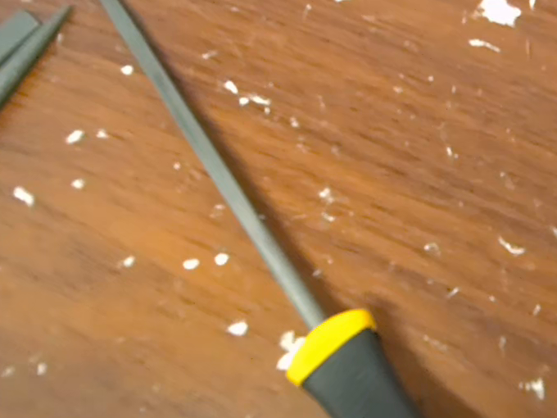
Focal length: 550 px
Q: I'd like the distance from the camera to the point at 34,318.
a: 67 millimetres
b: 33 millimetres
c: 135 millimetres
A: c
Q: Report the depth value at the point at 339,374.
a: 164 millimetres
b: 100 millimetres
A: b
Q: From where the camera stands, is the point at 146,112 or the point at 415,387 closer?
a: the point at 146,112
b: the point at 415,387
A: b
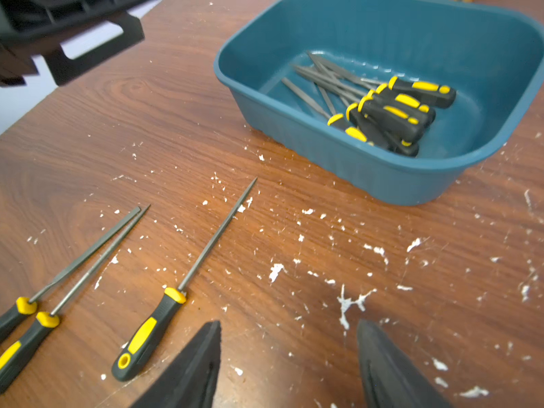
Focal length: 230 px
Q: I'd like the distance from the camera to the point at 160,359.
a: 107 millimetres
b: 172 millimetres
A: b
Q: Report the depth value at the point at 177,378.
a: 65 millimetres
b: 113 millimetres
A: a
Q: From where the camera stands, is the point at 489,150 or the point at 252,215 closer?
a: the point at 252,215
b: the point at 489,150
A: b
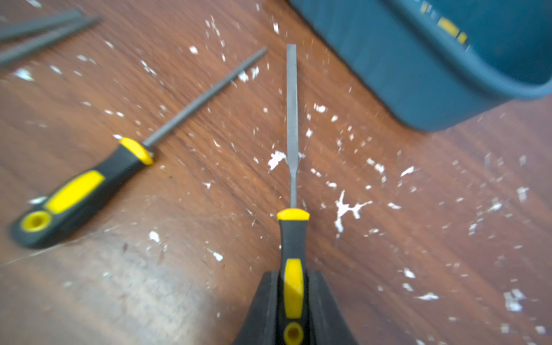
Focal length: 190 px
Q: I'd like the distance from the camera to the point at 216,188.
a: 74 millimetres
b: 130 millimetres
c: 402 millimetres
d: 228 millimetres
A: b
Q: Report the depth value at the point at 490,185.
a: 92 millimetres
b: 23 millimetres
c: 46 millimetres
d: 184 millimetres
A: d
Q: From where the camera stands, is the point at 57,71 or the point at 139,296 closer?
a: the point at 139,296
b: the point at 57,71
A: a
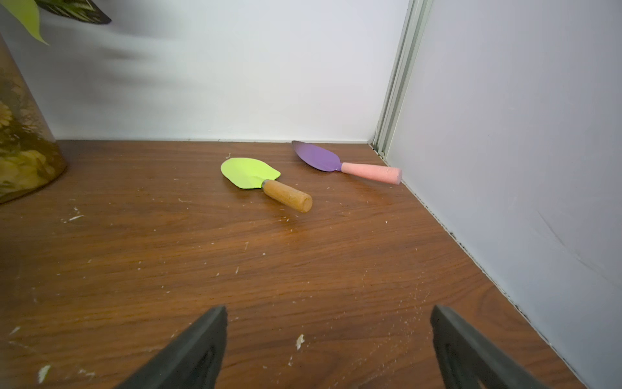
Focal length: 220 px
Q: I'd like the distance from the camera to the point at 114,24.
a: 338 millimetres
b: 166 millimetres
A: a
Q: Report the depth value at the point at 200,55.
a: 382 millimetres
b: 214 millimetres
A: a
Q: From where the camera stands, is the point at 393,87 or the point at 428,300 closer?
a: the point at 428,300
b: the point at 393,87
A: a
